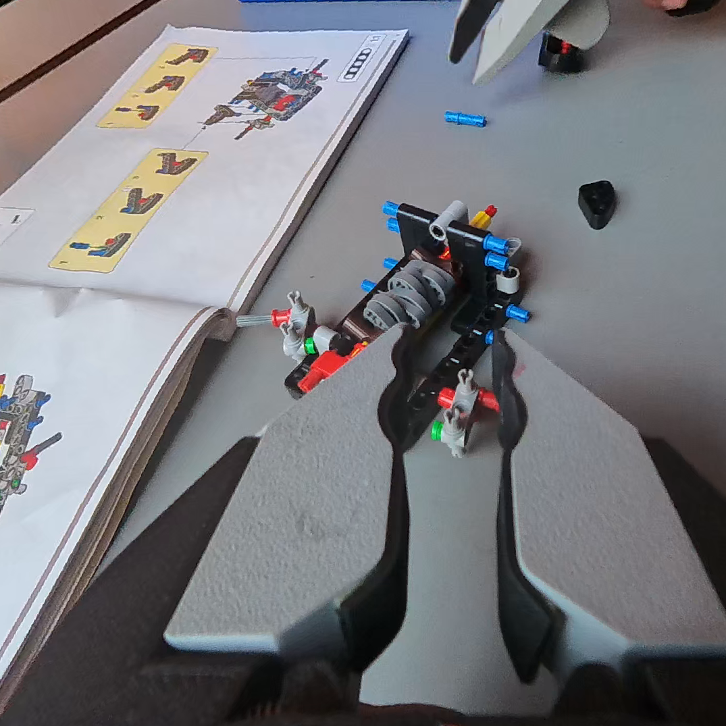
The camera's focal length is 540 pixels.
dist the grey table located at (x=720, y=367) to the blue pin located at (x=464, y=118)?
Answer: The straight-line distance between the grey table located at (x=720, y=367) and the blue pin located at (x=464, y=118) is 20.0 centimetres.
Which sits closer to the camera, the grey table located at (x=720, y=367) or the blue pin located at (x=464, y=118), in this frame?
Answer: When the grey table located at (x=720, y=367) and the blue pin located at (x=464, y=118) are compared by distance to the camera, the closer is the grey table.
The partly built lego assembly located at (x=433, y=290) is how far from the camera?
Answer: The z-distance from the camera to the partly built lego assembly located at (x=433, y=290) is 20.5 centimetres.
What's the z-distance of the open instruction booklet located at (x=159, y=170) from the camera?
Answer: The estimated depth of the open instruction booklet located at (x=159, y=170) from the camera is 34.1 centimetres.
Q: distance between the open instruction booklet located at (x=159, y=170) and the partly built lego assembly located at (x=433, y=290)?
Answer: From the open instruction booklet located at (x=159, y=170) to the partly built lego assembly located at (x=433, y=290) it is 21.1 centimetres.
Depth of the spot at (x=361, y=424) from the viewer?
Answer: From the lens, the spot at (x=361, y=424) is about 9.9 centimetres away.
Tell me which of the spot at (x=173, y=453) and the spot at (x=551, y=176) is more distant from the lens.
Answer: Of the spot at (x=173, y=453) and the spot at (x=551, y=176), the more remote from the camera is the spot at (x=551, y=176).
